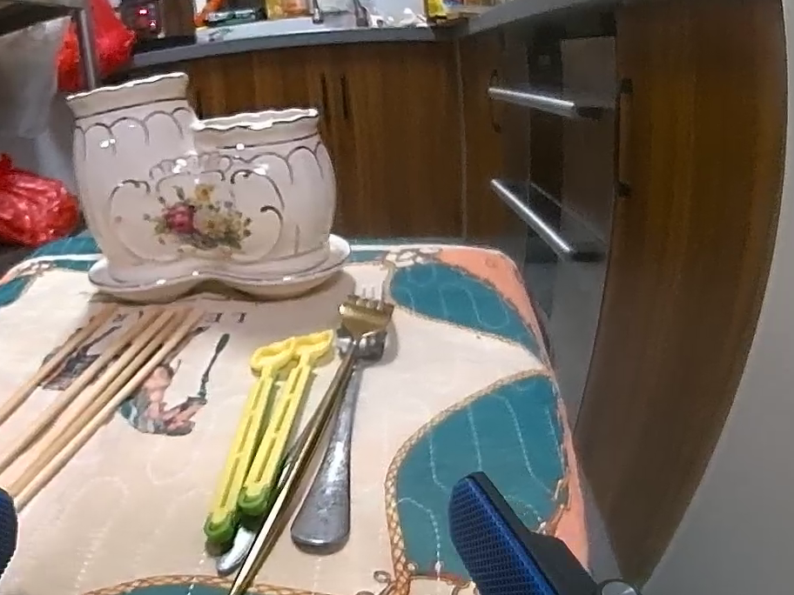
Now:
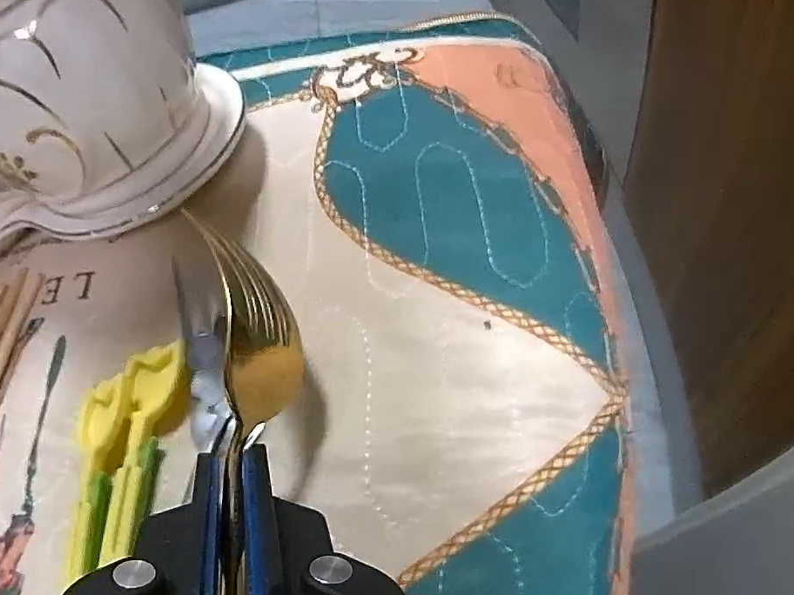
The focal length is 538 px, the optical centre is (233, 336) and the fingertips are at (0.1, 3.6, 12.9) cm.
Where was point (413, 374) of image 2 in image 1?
[440, 348]
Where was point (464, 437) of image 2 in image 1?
[470, 366]
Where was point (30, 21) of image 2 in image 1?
[286, 152]
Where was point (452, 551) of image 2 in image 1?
[472, 399]
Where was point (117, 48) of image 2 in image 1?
[318, 185]
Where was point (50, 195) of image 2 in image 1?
[244, 254]
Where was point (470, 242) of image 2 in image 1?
[468, 314]
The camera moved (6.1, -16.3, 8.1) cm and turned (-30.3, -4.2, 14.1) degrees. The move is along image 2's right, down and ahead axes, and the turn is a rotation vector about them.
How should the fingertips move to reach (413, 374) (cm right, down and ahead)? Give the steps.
Match in image 1: (440, 348)
Lens distortion: small
Without the rotation = (440, 348) rotated by (30.3, 4.2, -14.1) degrees = (484, -38)
Disparity in y = -38 - 374 = -412 px
Pixels from centre = -38 - 336 = -374 px
Depth = (focal length * move down - pixels from centre * move ahead) / disparity = (538 * (-16.3) - (-374) * 8.1) / (-412) = (-8769.4 - (-3029.4)) / (-412) = -5740 / (-412) = 13.9 cm
Right of the camera: about 4.9 cm
Down from the camera: about 1.0 cm
Offset = (right, down, depth) - fingertips = (4.9, 1.0, 13.9) - (0.1, 3.6, 12.9) = (4.8, -2.6, 1.0) cm
Would closing now pinch that exact spot? no
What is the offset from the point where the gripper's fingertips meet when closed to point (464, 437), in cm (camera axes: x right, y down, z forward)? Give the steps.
Match in image 1: (470, 366)
Lens distortion: large, but it has little effect on this depth
Without the rotation = (470, 366) rotated by (30.3, 4.2, -14.1) degrees = (522, -24)
Disparity in y = -24 - 437 = -461 px
Pixels from centre = -24 - 336 = -360 px
Depth = (focal length * move down - pixels from centre * move ahead) / disparity = (538 * (-16.3) - (-360) * 8.1) / (-461) = (-8769.4 - (-2916)) / (-461) = -5853.4 / (-461) = 12.7 cm
Right of the camera: about 5.9 cm
Down from the camera: about 2.6 cm
Offset = (right, down, depth) - fingertips = (5.9, 2.6, 12.7) - (0.1, 3.6, 12.9) = (5.8, -1.0, -0.2) cm
Would closing now pinch that exact spot? no
